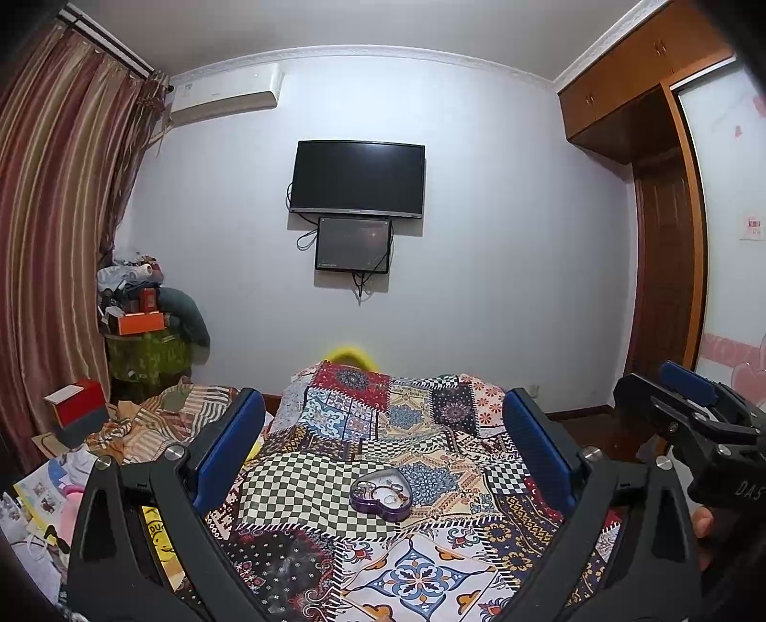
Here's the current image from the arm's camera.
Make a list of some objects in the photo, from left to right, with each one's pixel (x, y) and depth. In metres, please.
- orange box: [132, 323], 1.093 m
- red box: [148, 296], 1.167 m
- white air conditioner: [254, 87], 1.325 m
- black flat-screen television: [343, 177], 1.484 m
- yellow chair: [351, 356], 1.649 m
- small black monitor: [355, 245], 1.528 m
- purple heart-shaped box: [386, 494], 0.412 m
- patchwork blanket: [478, 527], 0.324 m
- brown wooden door: [575, 100], 1.329 m

